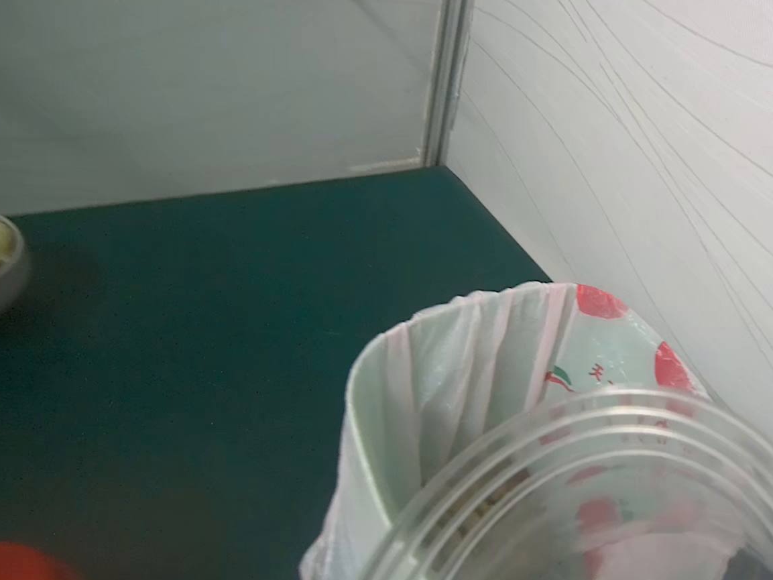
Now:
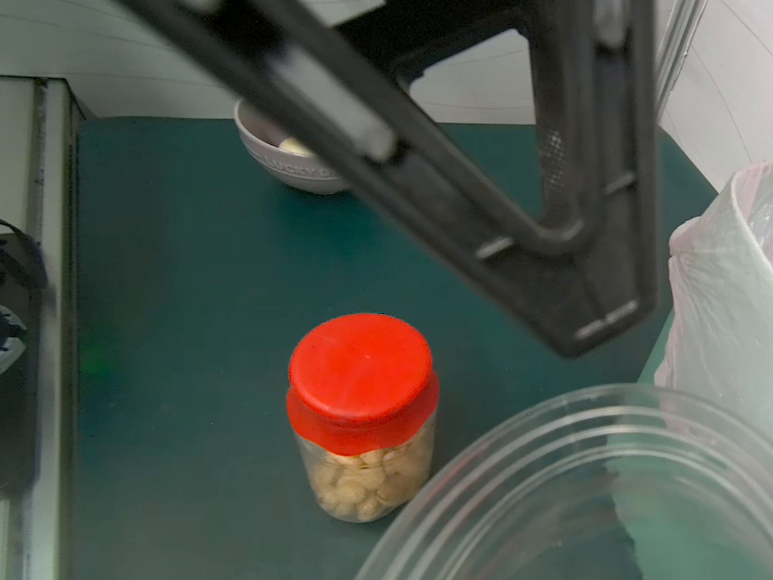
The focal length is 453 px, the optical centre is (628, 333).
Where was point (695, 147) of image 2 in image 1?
[484, 189]
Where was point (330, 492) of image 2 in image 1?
out of view
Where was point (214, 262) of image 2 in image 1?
out of view
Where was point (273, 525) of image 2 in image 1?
out of view
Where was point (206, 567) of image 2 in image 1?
out of view
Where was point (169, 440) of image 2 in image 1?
out of view
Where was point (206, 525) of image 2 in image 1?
out of view
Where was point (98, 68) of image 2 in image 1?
out of view
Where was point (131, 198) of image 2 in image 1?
out of view
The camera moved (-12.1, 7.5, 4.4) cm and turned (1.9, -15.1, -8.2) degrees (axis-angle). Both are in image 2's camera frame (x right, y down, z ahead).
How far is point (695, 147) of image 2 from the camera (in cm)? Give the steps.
Same point in image 1: (484, 189)
Lens distortion: small, but non-square pixels can throw off triangulation
Depth ≈ 78.9 cm
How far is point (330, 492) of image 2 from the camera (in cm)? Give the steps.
Same point in image 1: out of view, so can't triangulate
Depth ≈ 27.6 cm
